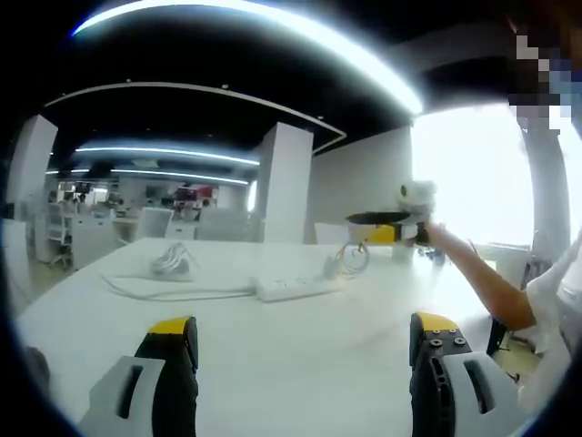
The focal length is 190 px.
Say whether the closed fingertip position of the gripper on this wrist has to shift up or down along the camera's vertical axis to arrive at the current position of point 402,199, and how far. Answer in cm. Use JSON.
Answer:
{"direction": "up", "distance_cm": 10.5}

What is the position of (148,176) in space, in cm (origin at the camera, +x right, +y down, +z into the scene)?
(-408.6, -138.4, 393.4)

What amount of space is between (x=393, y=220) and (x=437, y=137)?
2364 mm

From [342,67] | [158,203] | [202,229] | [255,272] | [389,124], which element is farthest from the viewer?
[158,203]

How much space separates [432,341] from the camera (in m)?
0.06

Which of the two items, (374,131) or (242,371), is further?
(374,131)

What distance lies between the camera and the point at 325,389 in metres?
0.12

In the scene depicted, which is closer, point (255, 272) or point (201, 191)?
point (255, 272)

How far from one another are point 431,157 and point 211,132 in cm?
386.0

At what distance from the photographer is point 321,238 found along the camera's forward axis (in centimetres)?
164.0

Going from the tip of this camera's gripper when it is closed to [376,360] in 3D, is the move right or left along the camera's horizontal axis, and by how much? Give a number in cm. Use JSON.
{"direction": "right", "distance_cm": 8.8}

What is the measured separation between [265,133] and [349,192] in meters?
1.98

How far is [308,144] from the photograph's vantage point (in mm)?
3208

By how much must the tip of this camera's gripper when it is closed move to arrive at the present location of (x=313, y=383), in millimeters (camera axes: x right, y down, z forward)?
(16, 91, 8)

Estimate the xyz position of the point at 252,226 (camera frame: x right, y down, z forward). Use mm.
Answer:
(-317, -6, 1293)

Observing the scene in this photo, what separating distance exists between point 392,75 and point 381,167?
1.51 m

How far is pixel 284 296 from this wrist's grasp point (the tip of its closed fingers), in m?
0.22

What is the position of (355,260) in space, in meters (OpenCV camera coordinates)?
(0.122, 0.073, 0.403)

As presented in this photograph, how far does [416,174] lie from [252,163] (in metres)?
3.84

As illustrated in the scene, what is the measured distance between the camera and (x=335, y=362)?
0.17 meters

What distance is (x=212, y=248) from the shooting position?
0.76 meters

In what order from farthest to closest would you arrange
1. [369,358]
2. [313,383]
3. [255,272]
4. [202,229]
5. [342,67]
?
[342,67]
[202,229]
[255,272]
[369,358]
[313,383]

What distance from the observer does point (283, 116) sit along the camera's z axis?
111.02 inches

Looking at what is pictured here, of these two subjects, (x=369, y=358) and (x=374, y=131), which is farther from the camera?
(x=374, y=131)

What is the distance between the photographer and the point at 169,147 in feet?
12.20

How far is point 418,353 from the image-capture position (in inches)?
2.49

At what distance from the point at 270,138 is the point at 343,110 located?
4.443ft
